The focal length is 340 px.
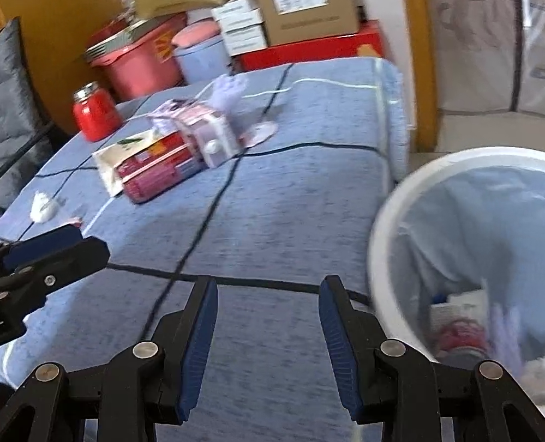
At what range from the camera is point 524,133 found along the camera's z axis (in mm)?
1021

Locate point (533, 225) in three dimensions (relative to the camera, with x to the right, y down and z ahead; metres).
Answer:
(0.253, 0.008, 0.254)

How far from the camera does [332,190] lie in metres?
0.28

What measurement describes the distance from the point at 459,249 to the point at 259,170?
0.22 meters

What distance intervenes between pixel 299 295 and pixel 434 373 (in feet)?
0.47

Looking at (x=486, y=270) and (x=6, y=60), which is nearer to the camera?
(x=486, y=270)

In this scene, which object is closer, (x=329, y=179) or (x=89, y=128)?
(x=329, y=179)

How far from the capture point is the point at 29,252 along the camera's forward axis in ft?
0.58

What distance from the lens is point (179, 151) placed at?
332 mm

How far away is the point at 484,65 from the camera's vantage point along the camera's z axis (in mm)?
1022

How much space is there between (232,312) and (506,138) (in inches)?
50.93

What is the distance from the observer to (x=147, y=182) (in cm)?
33.0

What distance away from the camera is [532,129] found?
1017 mm

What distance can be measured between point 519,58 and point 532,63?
6.2cm

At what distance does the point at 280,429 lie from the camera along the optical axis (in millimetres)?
155

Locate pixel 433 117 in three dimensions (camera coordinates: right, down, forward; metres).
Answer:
(0.547, -0.343, 1.005)

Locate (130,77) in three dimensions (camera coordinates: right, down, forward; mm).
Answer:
(-434, -433, 891)

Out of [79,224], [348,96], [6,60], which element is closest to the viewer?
[79,224]

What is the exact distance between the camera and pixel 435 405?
0.192 ft

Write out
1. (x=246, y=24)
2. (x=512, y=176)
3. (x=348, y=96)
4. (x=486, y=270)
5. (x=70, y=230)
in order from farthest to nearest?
(x=246, y=24) → (x=348, y=96) → (x=486, y=270) → (x=512, y=176) → (x=70, y=230)

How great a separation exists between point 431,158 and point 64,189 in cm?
108.2

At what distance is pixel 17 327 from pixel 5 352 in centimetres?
22.3
